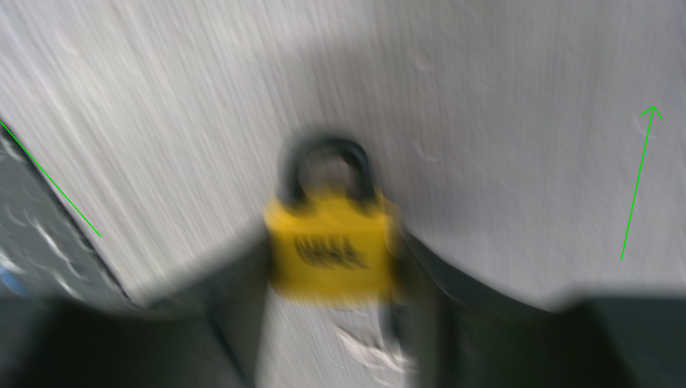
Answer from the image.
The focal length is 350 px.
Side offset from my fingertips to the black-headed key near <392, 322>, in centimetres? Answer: For the black-headed key near <392, 322>: 2.8 cm to the right.
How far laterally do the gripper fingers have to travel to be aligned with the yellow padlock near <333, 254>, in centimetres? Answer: It's 0.1 cm to the left.
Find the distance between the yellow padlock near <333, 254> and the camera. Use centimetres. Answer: About 12.9 cm.
